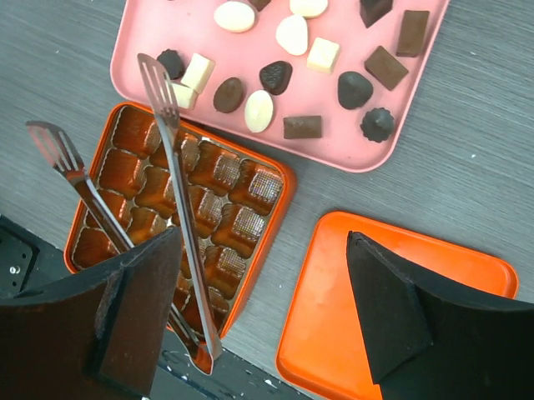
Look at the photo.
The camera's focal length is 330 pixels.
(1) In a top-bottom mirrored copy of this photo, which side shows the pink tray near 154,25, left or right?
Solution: Left
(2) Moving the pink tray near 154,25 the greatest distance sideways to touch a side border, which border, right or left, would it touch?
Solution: Right
